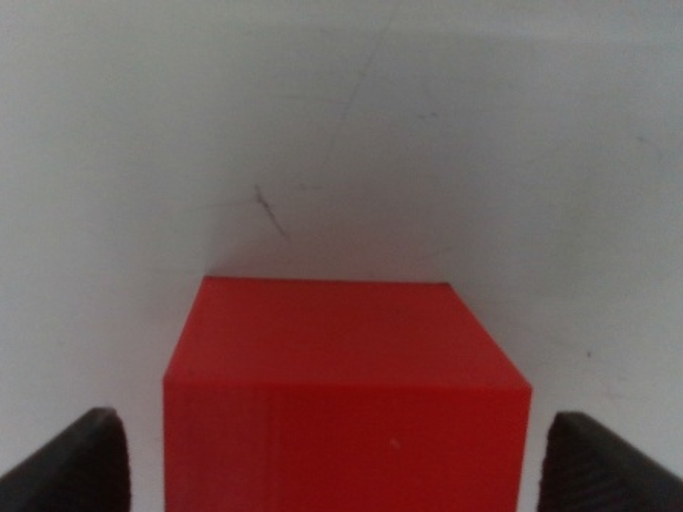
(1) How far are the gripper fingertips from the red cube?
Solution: 2.9 cm
